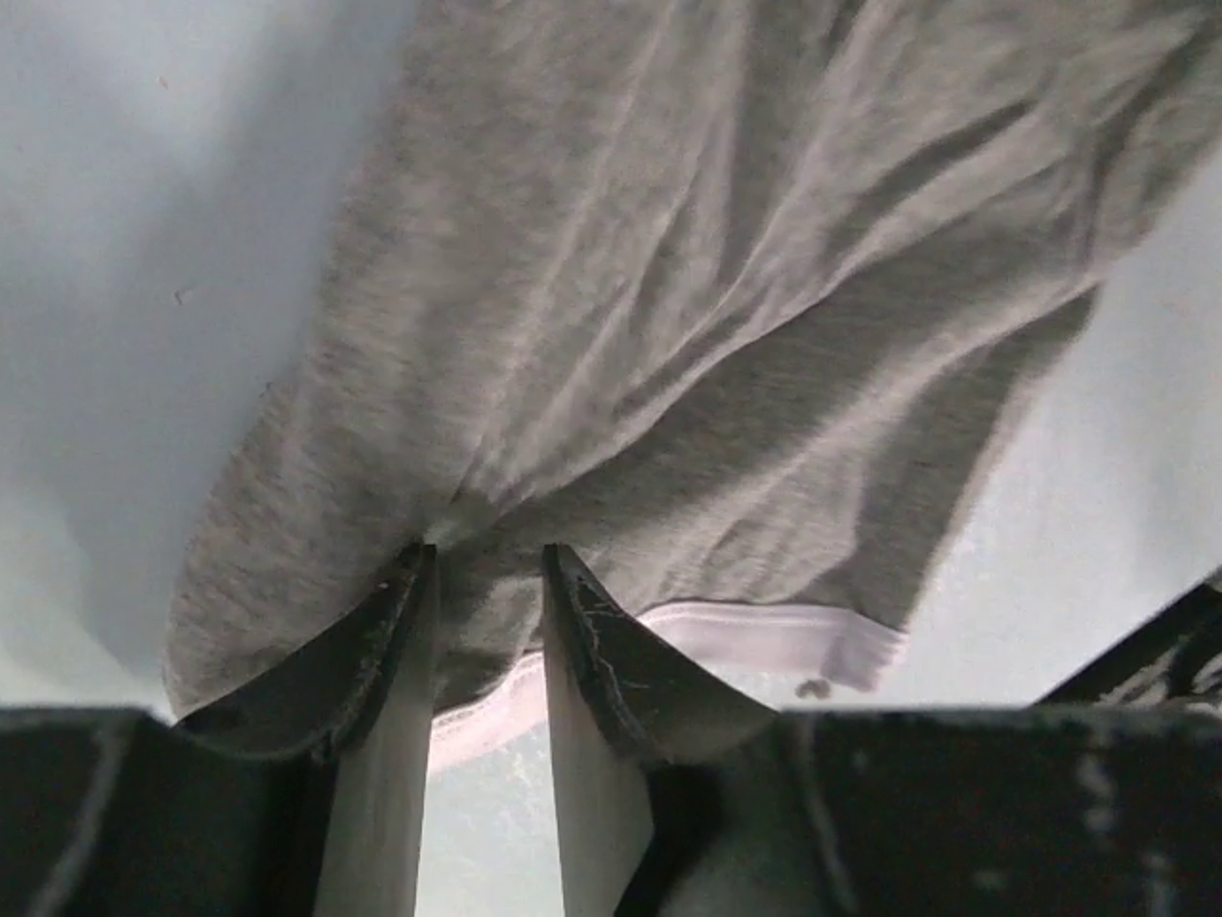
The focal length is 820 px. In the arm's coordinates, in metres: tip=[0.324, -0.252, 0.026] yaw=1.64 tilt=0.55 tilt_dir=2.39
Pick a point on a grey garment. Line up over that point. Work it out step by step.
Grey garment: at (736, 228)
Going straight down, the gripper lands at: (478, 551)
Error right in the picture ≈ 0.049 m
Error up in the picture ≈ 0.056 m
Picture right, in the arm's axes = (cos(yaw), sin(yaw)) = (cos(1.64), sin(1.64)) = (-0.069, 0.998)
Picture up, in the arm's axes = (-sin(yaw), cos(yaw)) = (-0.998, -0.069)
Move = error right · picture right + error up · picture up = 0.049 · (-0.069, 0.998) + 0.056 · (-0.998, -0.069) = (-0.059, 0.045) m
Target = tip + move = (0.324, -0.252) + (-0.059, 0.045) = (0.265, -0.207) m
Length of the move = √((-0.059)² + 0.045²) = 0.074 m
Lined up already (within 0.02 m)? 0.074 ≥ 0.02, so no
